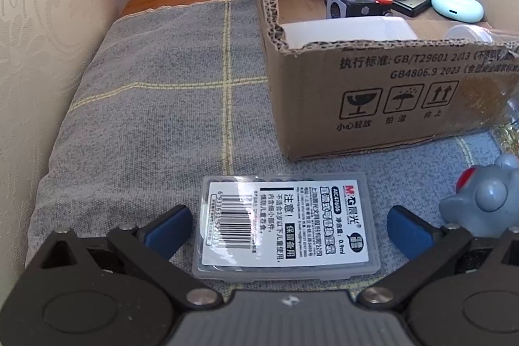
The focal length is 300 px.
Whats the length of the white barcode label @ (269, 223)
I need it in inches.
3.2 inches
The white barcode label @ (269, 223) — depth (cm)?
14.4 centimeters
